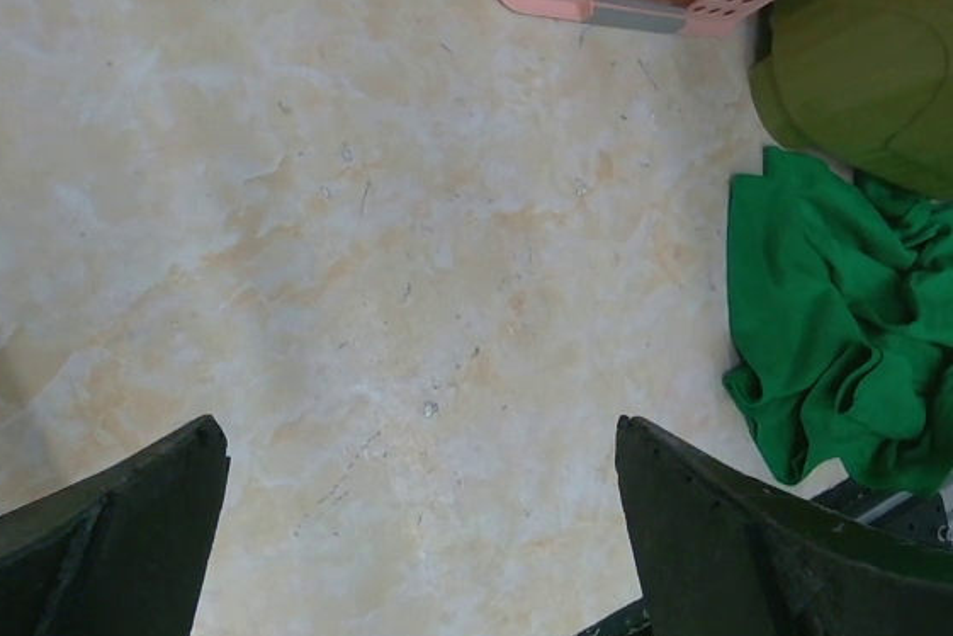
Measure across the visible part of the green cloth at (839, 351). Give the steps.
Physical size ≈ 20.4 cm
Endpoints: (837, 456), (844, 181)
Size in pixels = √((844 − 837)² + (456 − 181)²) = 275 px
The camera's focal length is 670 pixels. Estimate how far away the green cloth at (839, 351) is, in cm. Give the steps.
Distance from the camera = focal length × physical size ÷ size in pixels = 670 × 20.4 ÷ 275 = 49.7 cm
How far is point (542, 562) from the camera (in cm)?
39.9
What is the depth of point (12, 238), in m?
0.288
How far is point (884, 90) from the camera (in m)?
0.409
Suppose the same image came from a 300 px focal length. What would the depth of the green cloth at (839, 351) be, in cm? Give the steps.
Distance from the camera = focal length × physical size ÷ size in pixels = 300 × 20.4 ÷ 275 = 22.3 cm
